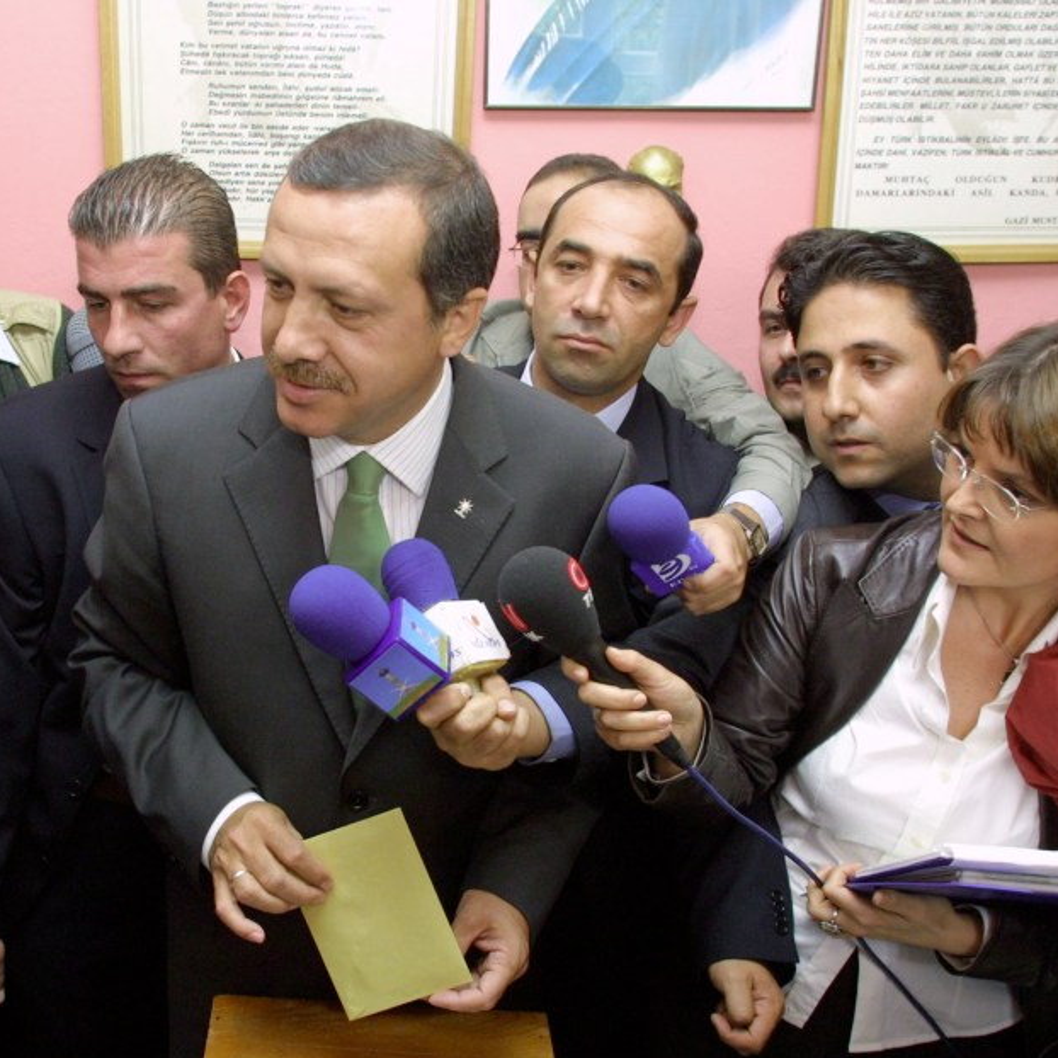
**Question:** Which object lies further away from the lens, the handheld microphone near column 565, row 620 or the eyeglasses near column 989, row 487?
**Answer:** The eyeglasses

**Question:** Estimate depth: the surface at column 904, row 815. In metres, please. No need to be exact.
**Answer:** Approximately 1.8 m

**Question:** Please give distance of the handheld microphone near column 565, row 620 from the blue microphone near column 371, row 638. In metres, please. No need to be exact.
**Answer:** Approximately 0.2 m

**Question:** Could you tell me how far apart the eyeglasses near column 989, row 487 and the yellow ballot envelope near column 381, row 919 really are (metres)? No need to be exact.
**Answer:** Approximately 0.8 m

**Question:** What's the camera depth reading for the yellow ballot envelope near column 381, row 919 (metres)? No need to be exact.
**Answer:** Approximately 1.5 m

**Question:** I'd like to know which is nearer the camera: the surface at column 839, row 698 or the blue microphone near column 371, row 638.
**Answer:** The blue microphone near column 371, row 638

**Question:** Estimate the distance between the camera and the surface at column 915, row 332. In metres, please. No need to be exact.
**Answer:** Approximately 2.1 m

